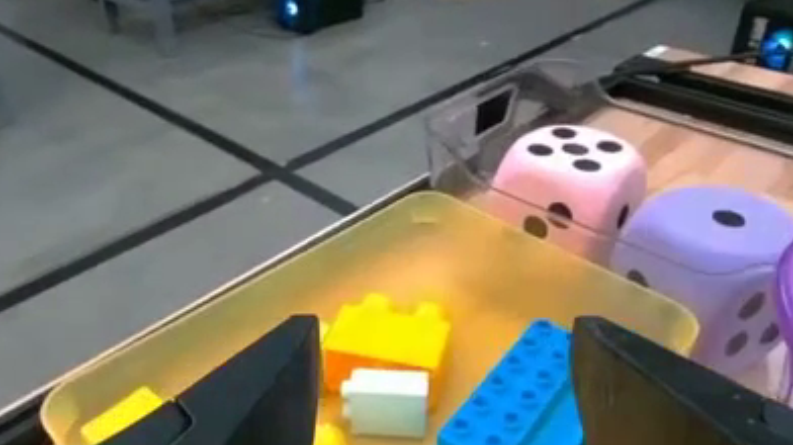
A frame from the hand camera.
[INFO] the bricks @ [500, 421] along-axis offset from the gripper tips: 0.147 meters
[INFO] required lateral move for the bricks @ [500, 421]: Right
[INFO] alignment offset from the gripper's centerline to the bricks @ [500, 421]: Right 0.037 meters / down 0.121 meters
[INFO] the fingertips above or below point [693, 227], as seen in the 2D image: Below
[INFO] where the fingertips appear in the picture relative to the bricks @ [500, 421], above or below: Above
